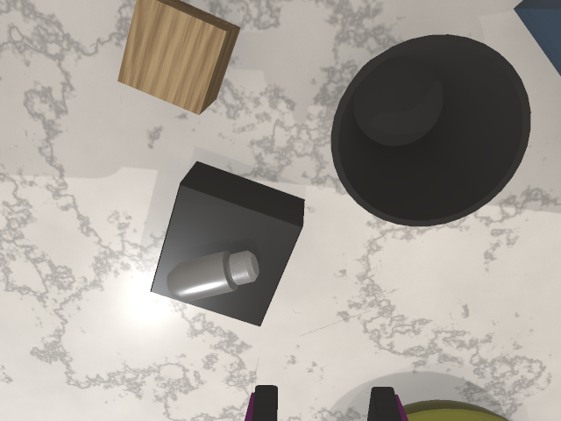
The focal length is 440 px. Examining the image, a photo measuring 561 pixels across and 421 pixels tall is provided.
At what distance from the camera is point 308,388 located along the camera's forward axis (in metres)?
0.340

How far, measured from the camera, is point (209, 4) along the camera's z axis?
0.758ft

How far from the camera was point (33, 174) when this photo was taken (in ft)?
0.918

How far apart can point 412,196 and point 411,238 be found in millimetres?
81

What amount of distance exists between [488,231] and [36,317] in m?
0.322

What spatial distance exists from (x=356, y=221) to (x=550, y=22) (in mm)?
143

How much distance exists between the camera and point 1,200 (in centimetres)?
28.9

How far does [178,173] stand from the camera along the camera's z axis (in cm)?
27.2

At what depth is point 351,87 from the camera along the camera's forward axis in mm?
168

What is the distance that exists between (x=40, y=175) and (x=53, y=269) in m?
0.070

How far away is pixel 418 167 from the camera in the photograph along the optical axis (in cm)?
22.7

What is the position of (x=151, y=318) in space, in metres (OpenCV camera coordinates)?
(-0.093, 0.078, 0.322)

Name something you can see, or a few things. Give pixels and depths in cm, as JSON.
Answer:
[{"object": "plug", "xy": [211, 274], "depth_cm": 23.1}, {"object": "cup", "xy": [430, 130], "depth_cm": 24.4}, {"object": "box", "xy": [233, 227], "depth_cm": 24.2}, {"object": "cube", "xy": [177, 53], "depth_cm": 20.3}]

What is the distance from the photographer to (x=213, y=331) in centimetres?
32.3

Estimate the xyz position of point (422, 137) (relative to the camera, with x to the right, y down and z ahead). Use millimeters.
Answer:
(80, -41, 247)
